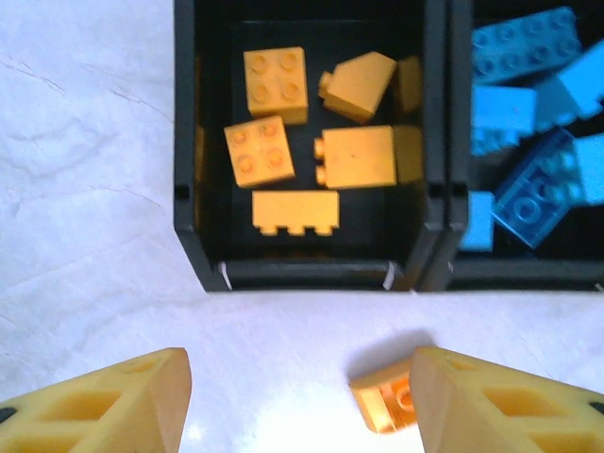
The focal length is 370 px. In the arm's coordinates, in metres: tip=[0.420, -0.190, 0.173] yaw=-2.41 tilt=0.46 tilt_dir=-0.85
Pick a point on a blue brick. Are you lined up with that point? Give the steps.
Blue brick: pixel (542, 189)
Where the gripper would land: (297, 291)
Error right in the picture: about 0.144 m
Error up in the picture: about 0.057 m
Picture right, in the arm's axes = (cos(yaw), sin(yaw)) = (cos(-2.41), sin(-2.41)) = (-0.744, -0.668)
Picture up, in the arm's axes = (-sin(yaw), cos(yaw)) = (0.668, -0.744)
Move = error right * picture right + error up * picture up = 0.144 * (-0.744, -0.668) + 0.057 * (0.668, -0.744) = (-0.069, -0.139) m
Goal = tip + move = (0.420, -0.190) + (-0.069, -0.139) = (0.351, -0.329) m
Distance to move = sqrt((-0.069)^2 + (-0.139)^2) = 0.155 m
Lined up (within 0.02 m)? 0.155 >= 0.02, so no
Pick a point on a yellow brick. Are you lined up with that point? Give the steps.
Yellow brick: pixel (259, 148)
Where the gripper would land: (297, 291)
Error right in the picture: about -0.020 m
Error up in the picture: about 0.080 m
Picture right, in the arm's axes = (cos(yaw), sin(yaw)) = (cos(-2.41), sin(-2.41)) = (-0.744, -0.668)
Picture up, in the arm's axes = (-sin(yaw), cos(yaw)) = (0.668, -0.744)
Move = error right * picture right + error up * picture up = -0.020 * (-0.744, -0.668) + 0.080 * (0.668, -0.744) = (0.068, -0.046) m
Goal = tip + move = (0.420, -0.190) + (0.068, -0.046) = (0.488, -0.236) m
Distance to move = sqrt(0.068^2 + (-0.046)^2) = 0.082 m
Lined up (within 0.02 m)? 0.082 >= 0.02, so no
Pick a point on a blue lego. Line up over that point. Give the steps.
Blue lego: pixel (535, 42)
Where the gripper would land: (297, 291)
Error right in the picture: about 0.140 m
Error up in the picture: about 0.142 m
Picture right, in the arm's axes = (cos(yaw), sin(yaw)) = (cos(-2.41), sin(-2.41)) = (-0.744, -0.668)
Picture up, in the arm's axes = (-sin(yaw), cos(yaw)) = (0.668, -0.744)
Move = error right * picture right + error up * picture up = 0.140 * (-0.744, -0.668) + 0.142 * (0.668, -0.744) = (-0.009, -0.199) m
Goal = tip + move = (0.420, -0.190) + (-0.009, -0.199) = (0.411, -0.389) m
Distance to move = sqrt((-0.009)^2 + (-0.199)^2) = 0.199 m
Already lined up (within 0.02 m)? 0.199 >= 0.02, so no
